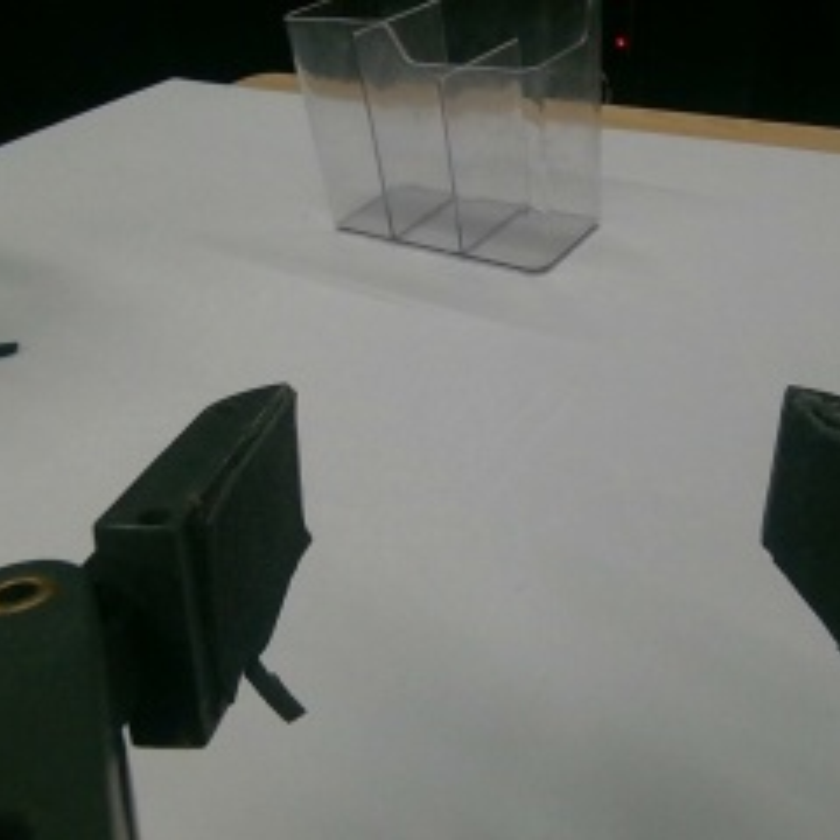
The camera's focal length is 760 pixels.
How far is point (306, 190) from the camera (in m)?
0.44
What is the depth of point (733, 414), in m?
0.25
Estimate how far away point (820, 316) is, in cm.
28.7
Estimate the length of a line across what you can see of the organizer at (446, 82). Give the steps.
Real size ≈ 13.3 cm
Opposite edges: (313, 136), (596, 136)
Size in the image = 596 − 313 = 283 px
